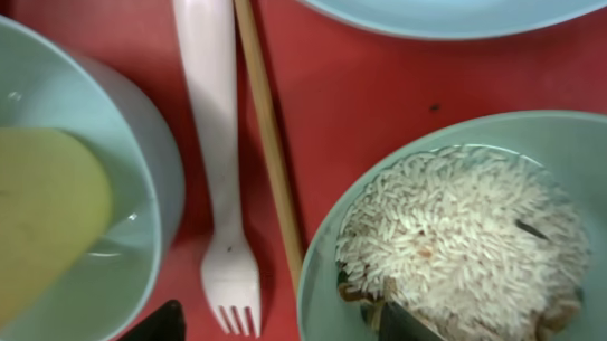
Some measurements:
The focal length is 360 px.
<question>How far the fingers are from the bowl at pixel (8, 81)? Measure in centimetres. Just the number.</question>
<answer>14</answer>
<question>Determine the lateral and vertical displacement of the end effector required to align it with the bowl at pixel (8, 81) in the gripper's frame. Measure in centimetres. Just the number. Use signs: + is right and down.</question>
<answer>[-11, -5]</answer>
